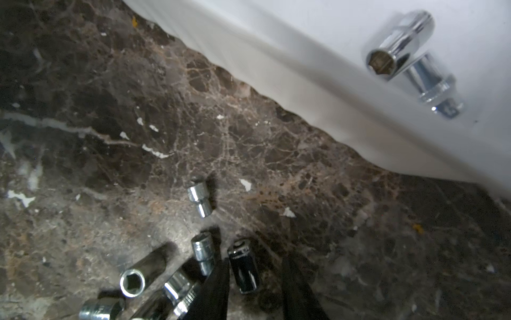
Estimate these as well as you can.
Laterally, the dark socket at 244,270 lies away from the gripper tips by 0.2 inches to the left.
